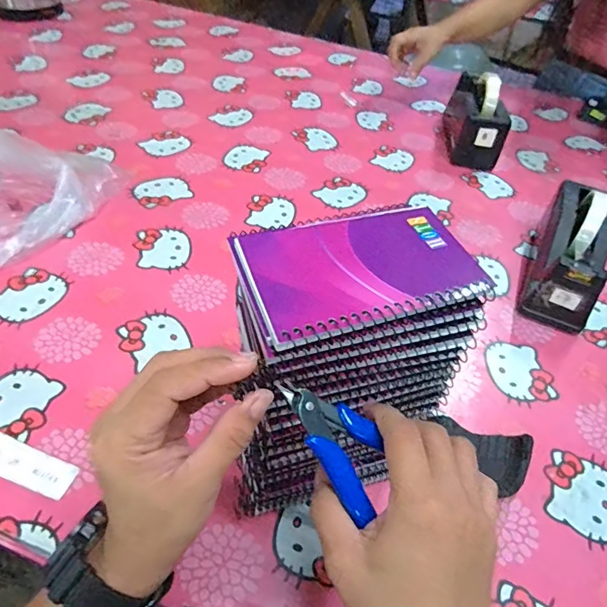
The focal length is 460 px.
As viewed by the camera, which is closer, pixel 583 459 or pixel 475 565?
pixel 475 565

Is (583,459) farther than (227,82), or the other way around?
(227,82)

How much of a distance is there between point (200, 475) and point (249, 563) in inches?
8.15

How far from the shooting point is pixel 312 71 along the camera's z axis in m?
1.058

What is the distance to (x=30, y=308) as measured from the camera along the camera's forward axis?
1.781 feet

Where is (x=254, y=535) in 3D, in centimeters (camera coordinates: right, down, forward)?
(-4.2, 20.0, 39.2)

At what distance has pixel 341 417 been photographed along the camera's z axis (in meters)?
0.249

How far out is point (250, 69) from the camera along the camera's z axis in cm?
102.7

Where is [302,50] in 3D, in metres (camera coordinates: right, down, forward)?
(-0.001, -0.624, 1.147)

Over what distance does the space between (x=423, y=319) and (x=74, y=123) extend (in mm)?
815

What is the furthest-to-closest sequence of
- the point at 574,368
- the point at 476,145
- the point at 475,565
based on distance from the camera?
1. the point at 476,145
2. the point at 574,368
3. the point at 475,565

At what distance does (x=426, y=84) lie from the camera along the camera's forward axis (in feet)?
3.457

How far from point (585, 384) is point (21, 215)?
751mm

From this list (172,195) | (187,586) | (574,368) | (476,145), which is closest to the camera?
(187,586)

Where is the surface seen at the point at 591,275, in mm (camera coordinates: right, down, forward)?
(322, -32, 502)

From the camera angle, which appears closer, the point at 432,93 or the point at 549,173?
the point at 549,173

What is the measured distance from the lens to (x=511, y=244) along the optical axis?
675 millimetres

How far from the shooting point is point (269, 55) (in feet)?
3.597

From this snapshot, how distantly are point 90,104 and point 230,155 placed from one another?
12.33 inches

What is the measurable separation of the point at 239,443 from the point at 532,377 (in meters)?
0.415

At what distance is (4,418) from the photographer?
1.483 feet

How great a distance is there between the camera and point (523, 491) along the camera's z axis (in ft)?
1.394

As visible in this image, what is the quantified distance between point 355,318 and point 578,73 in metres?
1.120
